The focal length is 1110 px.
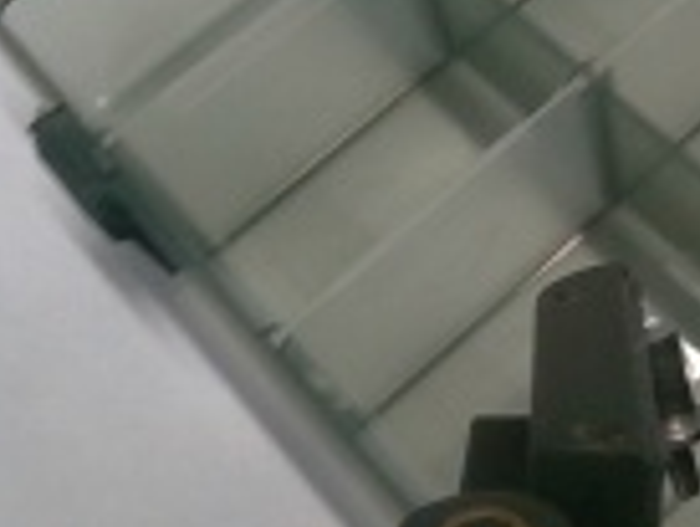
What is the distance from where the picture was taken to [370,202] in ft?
0.71

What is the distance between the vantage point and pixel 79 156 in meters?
0.20

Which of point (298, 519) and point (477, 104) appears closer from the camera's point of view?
point (298, 519)

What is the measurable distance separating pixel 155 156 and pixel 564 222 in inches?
2.74

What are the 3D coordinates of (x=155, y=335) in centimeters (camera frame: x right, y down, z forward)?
(-3.5, 1.4, 22.2)

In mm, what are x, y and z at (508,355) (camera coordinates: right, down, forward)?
(28, 16, 195)

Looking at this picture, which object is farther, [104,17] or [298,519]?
[104,17]

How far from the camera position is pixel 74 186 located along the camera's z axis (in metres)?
0.20

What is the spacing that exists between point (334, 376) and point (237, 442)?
0.117 ft

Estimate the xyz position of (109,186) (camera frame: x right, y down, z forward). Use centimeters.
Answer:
(-3.8, -1.2, 19.5)

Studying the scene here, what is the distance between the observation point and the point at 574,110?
170 mm

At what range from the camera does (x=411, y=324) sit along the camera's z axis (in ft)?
0.60

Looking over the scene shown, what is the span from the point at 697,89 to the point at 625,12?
0.115ft

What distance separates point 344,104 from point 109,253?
0.06 metres

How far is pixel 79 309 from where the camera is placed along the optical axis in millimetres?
229

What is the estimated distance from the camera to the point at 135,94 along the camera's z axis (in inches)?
9.60

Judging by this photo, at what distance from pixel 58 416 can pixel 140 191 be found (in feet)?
0.18

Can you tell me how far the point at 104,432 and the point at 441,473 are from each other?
0.07 meters

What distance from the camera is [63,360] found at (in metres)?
0.23

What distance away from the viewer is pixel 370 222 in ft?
0.71
